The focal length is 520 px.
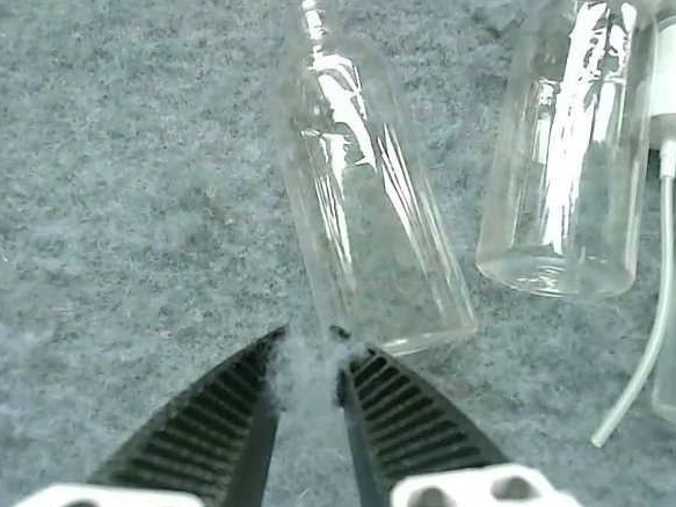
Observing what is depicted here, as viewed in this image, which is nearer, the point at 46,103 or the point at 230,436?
the point at 230,436

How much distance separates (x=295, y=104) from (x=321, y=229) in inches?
1.85

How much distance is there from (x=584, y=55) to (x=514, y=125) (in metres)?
0.033

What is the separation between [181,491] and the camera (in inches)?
3.19

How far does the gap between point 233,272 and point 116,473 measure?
0.091m

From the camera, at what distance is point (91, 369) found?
0.528 feet

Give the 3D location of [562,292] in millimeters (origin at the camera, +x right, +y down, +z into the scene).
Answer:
(70, 12, 165)

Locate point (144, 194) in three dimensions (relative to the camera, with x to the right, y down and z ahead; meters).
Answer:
(-0.065, -0.020, 0.176)

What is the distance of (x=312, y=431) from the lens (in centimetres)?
15.8

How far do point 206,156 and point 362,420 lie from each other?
114 mm

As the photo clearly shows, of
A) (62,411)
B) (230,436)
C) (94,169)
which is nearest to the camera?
(230,436)

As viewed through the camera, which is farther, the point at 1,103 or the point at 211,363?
the point at 1,103

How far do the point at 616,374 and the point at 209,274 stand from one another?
13.2 centimetres

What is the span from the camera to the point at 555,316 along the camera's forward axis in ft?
0.556

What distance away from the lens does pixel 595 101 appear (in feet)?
0.506

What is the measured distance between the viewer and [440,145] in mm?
183

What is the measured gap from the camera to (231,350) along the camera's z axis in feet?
0.536

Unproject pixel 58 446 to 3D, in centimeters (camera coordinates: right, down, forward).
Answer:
(-8.4, 5.8, 15.5)

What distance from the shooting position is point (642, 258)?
0.573ft

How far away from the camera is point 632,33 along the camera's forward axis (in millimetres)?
158

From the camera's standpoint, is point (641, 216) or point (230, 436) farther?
point (641, 216)

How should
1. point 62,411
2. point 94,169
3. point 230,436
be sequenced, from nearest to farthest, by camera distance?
point 230,436
point 62,411
point 94,169

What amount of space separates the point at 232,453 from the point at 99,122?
0.452ft
